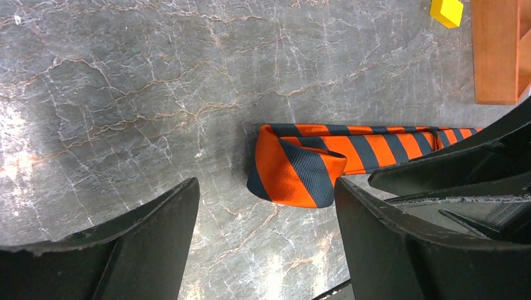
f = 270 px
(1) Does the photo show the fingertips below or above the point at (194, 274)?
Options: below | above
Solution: above
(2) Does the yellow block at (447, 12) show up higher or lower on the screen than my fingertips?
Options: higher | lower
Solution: higher
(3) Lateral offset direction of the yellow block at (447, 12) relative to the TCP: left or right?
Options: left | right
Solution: right
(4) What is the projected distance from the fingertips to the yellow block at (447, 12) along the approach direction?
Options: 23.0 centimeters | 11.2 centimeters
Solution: 23.0 centimeters
